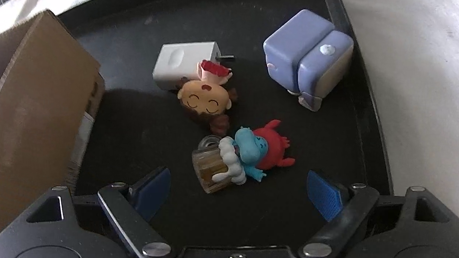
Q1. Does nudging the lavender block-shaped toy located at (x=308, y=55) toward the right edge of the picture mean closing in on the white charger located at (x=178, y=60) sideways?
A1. no

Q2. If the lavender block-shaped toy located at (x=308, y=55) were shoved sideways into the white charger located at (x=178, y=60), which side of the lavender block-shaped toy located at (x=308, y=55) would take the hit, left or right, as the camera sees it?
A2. left

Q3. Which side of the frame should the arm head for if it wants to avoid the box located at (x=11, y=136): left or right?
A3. right

